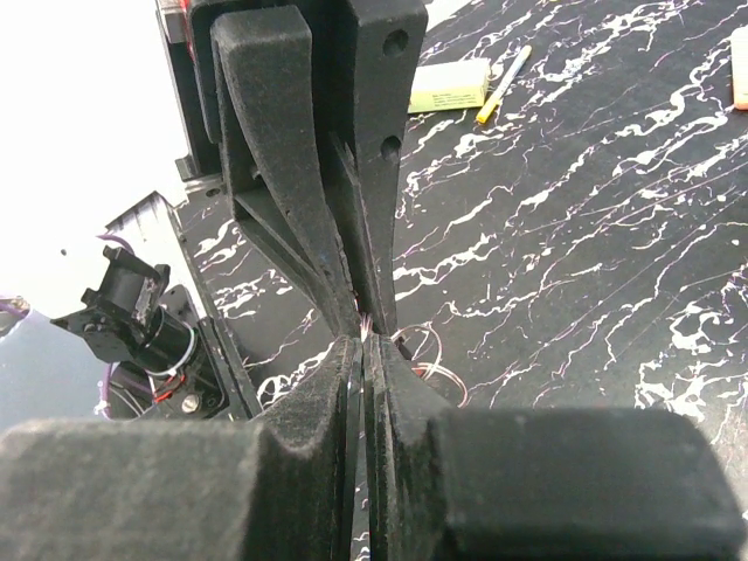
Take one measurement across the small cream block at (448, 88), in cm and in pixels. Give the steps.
Physical size: about 5.9 cm
Opposite edges: (446, 64), (451, 109)
Apparent size = sqrt((451 - 446)^2 + (109 - 64)^2) = 45 px
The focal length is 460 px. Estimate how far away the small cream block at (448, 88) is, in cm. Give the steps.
Distance from the camera = focal length * physical size / apparent size = 460 * 5.9 / 45 = 60.3 cm
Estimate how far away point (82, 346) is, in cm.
58.8
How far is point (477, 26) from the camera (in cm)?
67.5
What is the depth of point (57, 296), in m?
0.374
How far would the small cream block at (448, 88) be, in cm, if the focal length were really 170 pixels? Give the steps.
Distance from the camera = focal length * physical size / apparent size = 170 * 5.9 / 45 = 22.3 cm
